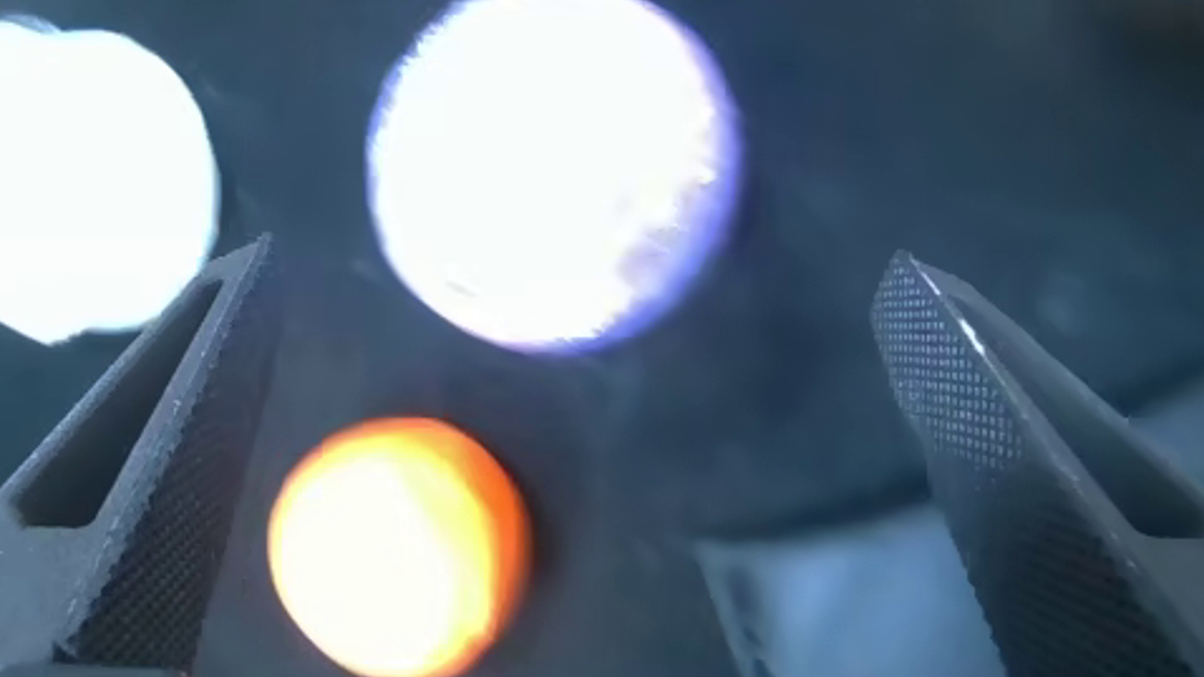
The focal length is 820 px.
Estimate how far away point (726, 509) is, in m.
0.249
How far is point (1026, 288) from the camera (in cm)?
22.3
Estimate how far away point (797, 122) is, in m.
0.233
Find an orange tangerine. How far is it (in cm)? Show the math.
Pixel: (399, 547)
Endpoints: (307, 453), (496, 641)
Apparent size = √((496 - 307)² + (641 - 453)²) = 267 px
Real size ≈ 7.7 cm
Depth = focal length × real size / apparent size = 820 × 7.7 / 267 = 23.6 cm
